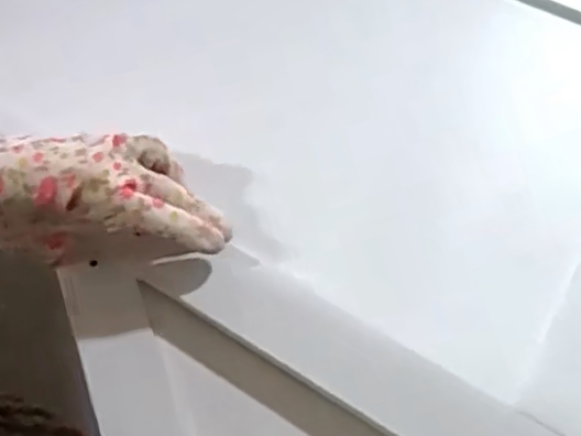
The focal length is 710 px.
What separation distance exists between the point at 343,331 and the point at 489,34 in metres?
0.234

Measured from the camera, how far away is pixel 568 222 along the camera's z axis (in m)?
0.437

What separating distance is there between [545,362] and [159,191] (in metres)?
0.228

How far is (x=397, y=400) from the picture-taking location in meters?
0.403

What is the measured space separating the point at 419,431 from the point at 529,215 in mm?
143

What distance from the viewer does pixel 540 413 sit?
39.4 centimetres

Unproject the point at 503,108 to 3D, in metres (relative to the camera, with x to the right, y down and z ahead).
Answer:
(0.137, -0.073, 0.474)

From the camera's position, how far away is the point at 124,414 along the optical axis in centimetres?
40.9

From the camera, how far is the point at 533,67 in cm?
48.3

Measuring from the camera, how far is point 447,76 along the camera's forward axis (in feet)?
1.602

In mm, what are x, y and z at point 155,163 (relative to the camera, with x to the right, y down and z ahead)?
(-81, -33, 413)

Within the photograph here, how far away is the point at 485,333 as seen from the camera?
1.347 feet

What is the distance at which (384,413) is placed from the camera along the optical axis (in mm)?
402

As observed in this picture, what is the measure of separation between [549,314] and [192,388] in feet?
0.667

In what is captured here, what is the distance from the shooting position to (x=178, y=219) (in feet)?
1.298

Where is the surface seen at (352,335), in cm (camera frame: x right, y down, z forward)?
(3.3, 6.4, 41.3)

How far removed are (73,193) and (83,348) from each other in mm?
100
